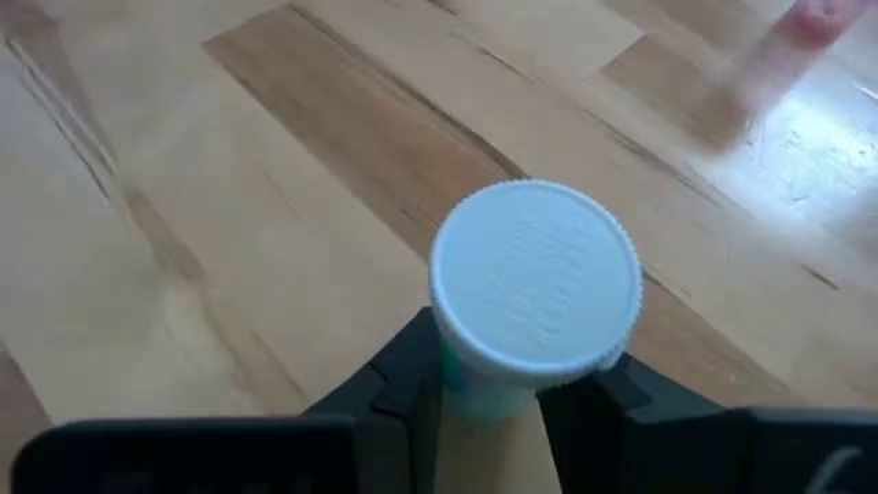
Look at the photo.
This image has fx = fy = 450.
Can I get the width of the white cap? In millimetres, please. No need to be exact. To fit around the white cap, the fingers should spread 29 mm.
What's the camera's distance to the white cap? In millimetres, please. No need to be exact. From the lens, the white cap is about 61 mm away.
